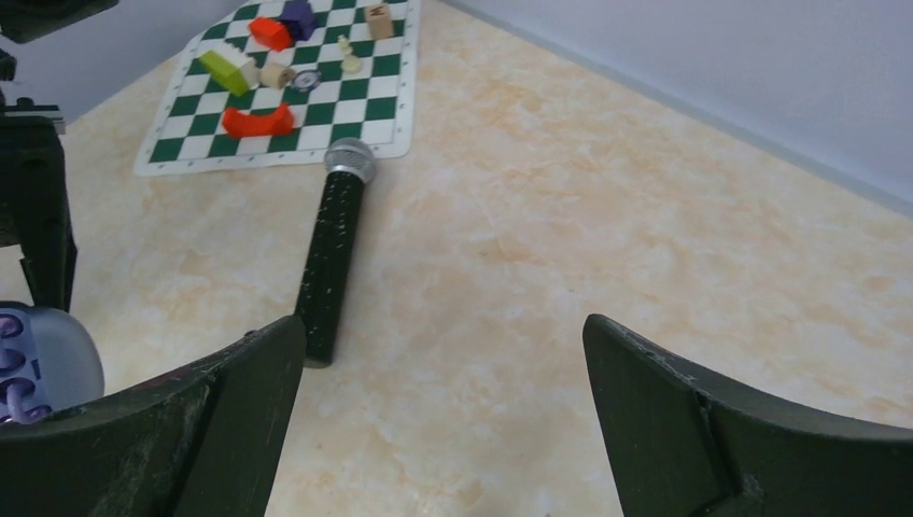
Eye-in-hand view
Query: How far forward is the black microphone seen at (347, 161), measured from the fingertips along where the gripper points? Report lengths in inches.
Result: 11.4 in
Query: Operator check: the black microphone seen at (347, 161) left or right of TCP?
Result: Left
